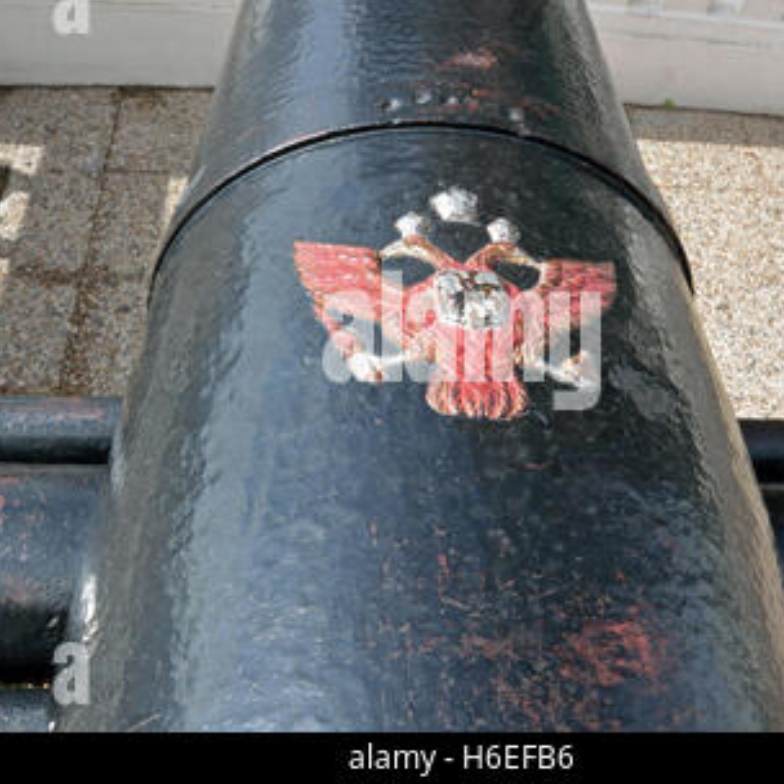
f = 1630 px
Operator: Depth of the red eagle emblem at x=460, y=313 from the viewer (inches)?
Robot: 50.2 inches
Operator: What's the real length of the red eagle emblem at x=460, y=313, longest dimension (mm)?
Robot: 240 millimeters
